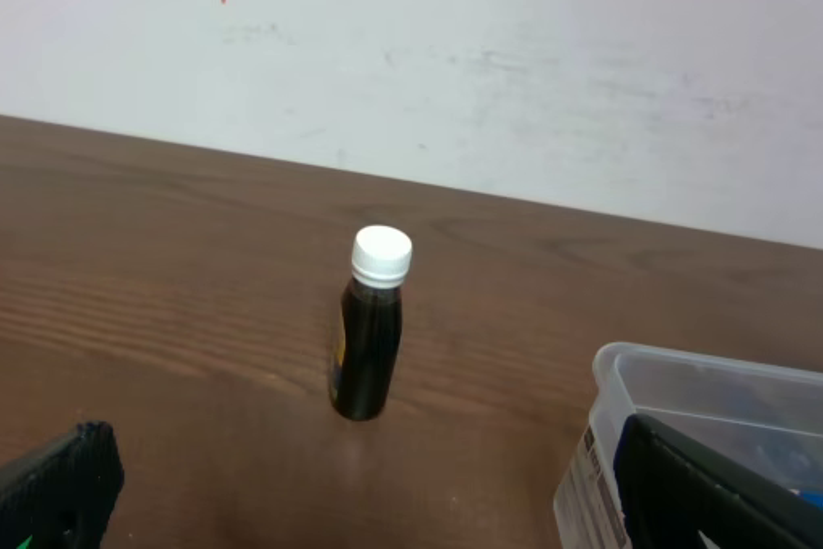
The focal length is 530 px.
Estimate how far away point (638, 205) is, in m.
0.604
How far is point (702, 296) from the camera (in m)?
0.484
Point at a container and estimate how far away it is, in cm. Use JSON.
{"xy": [780, 417], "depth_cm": 24.8}
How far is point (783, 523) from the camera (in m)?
0.059
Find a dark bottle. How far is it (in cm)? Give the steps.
Position in the image: (381, 251)
Edge pixels: (342, 319), (401, 327)
Size in pixels = sqrt((401 - 342)^2 + (327 - 319)^2) = 60 px
Real size ≈ 3.2 cm
Depth = focal length * real size / size in pixels = 530 * 3.2 / 60 = 28.3 cm
